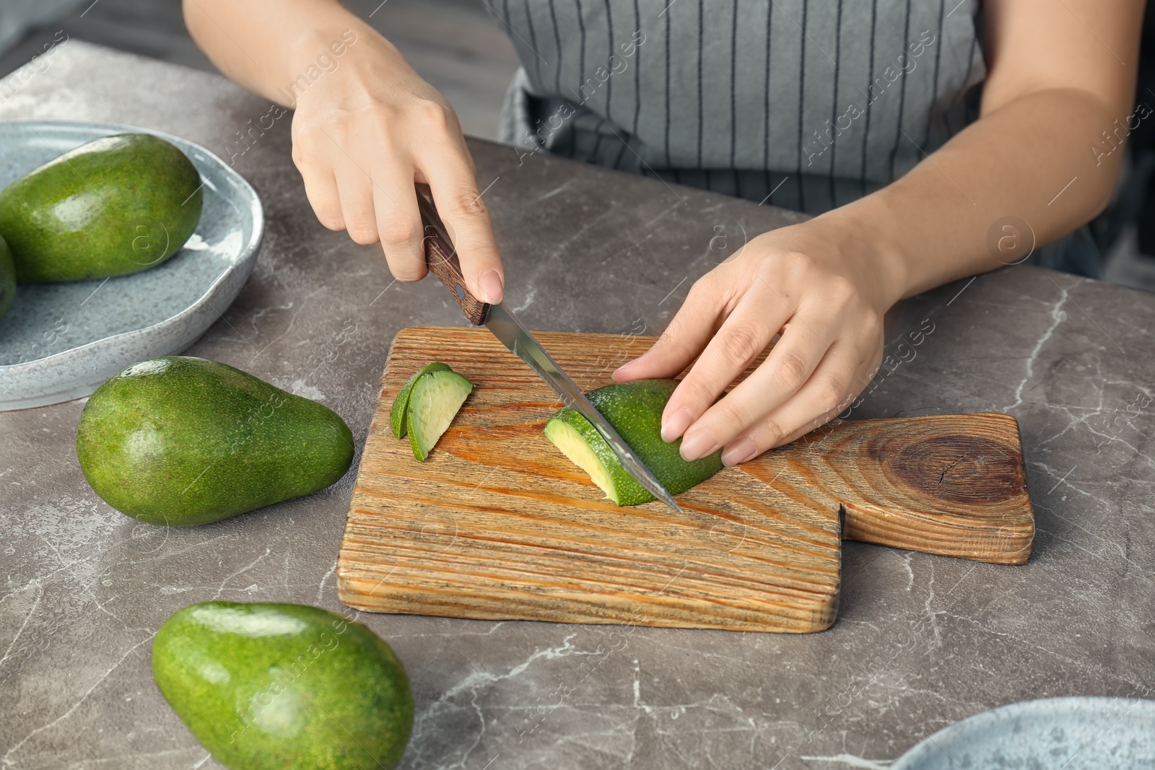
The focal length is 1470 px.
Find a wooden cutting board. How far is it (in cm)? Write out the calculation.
Pixel: (650, 552)
Edge pixels: (355, 500), (1031, 512)
Size in pixels = sqrt((1031 - 355)^2 + (512 - 500)^2) = 676 px
Real size: about 29.6 cm
Depth = focal length * real size / size in pixels = 1470 * 29.6 / 676 = 64.4 cm
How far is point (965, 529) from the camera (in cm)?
64.1
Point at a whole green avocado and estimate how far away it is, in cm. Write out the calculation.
Pixel: (203, 441)
Edge pixels: (76, 436), (351, 448)
Size in pixels = sqrt((351 - 76)^2 + (448 - 436)^2) = 275 px
Real size: about 11.7 cm
Depth = focal length * real size / size in pixels = 1470 * 11.7 / 275 = 62.5 cm
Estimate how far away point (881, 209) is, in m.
0.740
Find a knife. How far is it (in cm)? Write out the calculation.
Pixel: (523, 343)
Edge pixels: (417, 186), (678, 512)
Size in pixels = sqrt((678 - 417)^2 + (512 - 186)^2) = 418 px
Real size: about 19.1 cm
Depth = focal length * real size / size in pixels = 1470 * 19.1 / 418 = 67.2 cm
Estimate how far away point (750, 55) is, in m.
0.894
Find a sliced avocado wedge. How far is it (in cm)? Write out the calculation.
Pixel: (635, 433)
Edge pixels: (554, 415), (716, 473)
Size in pixels = sqrt((716 - 554)^2 + (473 - 415)^2) = 172 px
Real size: about 7.6 cm
Depth = focal length * real size / size in pixels = 1470 * 7.6 / 172 = 65.0 cm
